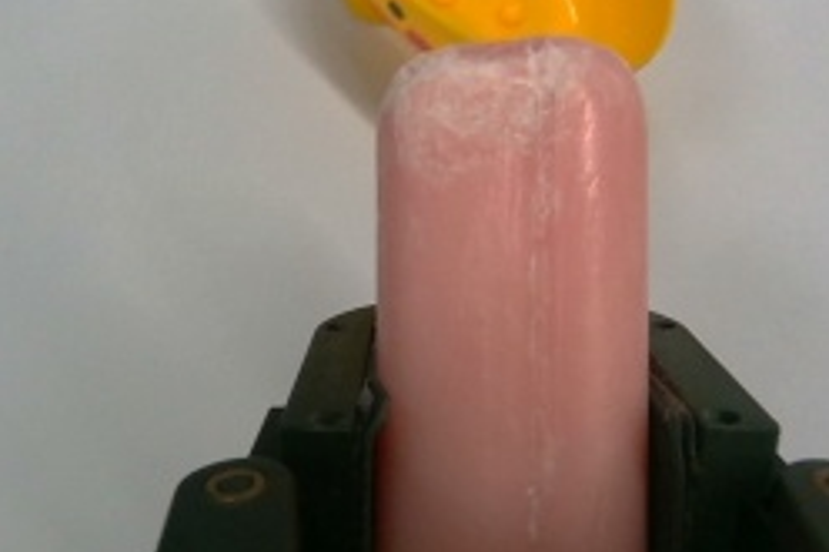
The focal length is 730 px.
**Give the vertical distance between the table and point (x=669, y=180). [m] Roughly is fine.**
approx. 0.00 m

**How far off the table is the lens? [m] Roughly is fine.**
approx. 0.21 m

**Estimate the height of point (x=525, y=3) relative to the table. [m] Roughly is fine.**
approx. 0.04 m

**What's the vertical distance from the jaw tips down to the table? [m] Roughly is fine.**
approx. 0.10 m

